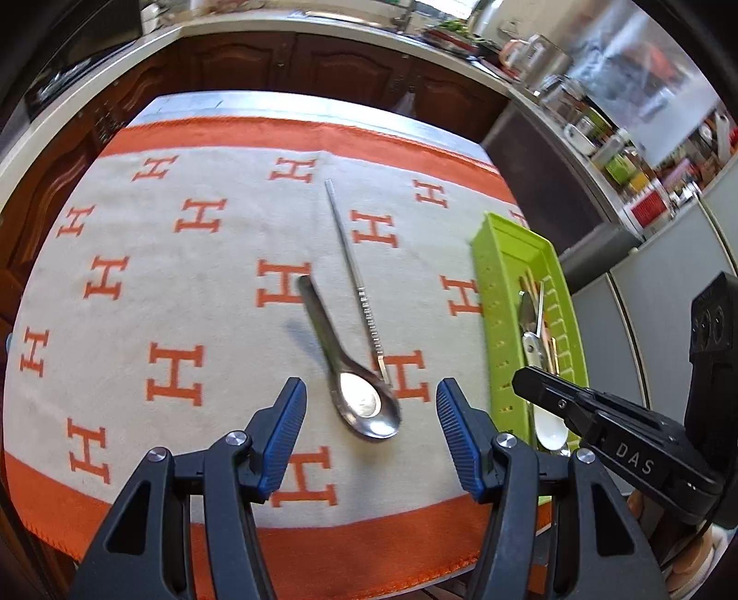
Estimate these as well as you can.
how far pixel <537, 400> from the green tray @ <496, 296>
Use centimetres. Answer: 13.4 centimetres
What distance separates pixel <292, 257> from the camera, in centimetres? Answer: 23.3 centimetres
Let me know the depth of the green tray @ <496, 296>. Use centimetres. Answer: 25.1 centimetres
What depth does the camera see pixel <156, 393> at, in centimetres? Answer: 15.3 centimetres
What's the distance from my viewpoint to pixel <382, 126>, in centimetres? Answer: 38.8 centimetres
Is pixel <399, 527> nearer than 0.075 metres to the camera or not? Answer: no
